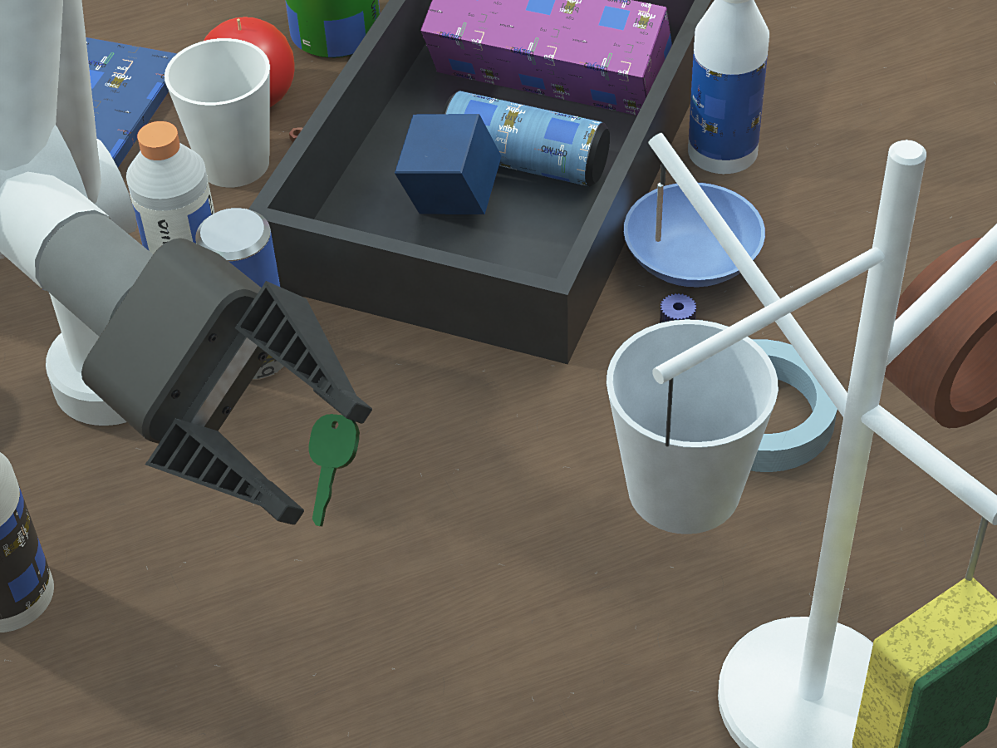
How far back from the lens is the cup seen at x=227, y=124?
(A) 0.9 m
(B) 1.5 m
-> (B)
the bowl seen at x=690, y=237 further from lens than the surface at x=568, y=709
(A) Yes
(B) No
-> (A)
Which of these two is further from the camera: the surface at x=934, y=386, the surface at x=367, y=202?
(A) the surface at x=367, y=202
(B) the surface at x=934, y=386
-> (A)
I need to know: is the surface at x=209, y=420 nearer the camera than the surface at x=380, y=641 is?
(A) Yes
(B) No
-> (A)
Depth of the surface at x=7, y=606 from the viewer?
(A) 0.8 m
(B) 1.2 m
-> (B)
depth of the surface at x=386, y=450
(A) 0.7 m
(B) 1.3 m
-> (B)
